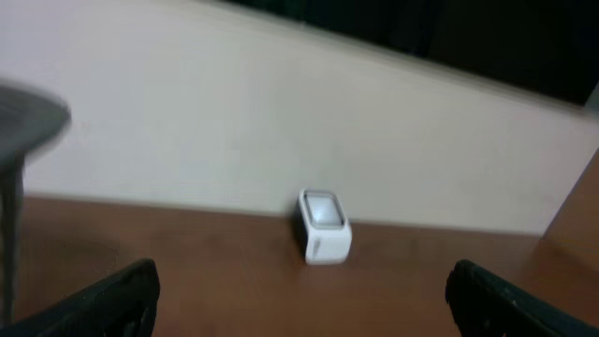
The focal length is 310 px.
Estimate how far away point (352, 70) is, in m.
0.559
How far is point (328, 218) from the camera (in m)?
0.560
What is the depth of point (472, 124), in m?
0.677
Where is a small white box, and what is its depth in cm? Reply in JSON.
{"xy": [323, 229], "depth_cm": 52.7}
